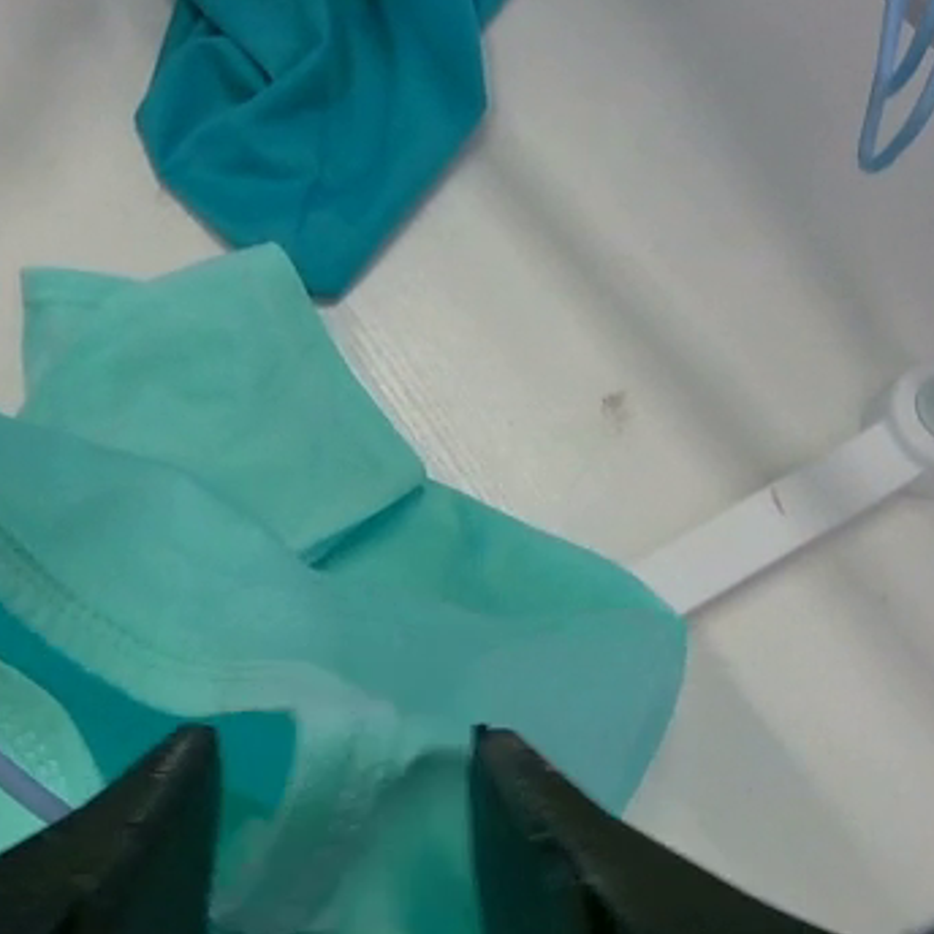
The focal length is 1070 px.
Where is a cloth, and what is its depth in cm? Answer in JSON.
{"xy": [316, 93], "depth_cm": 51.3}
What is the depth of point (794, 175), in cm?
52.1
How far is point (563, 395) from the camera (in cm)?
48.7
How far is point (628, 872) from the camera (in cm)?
9.1
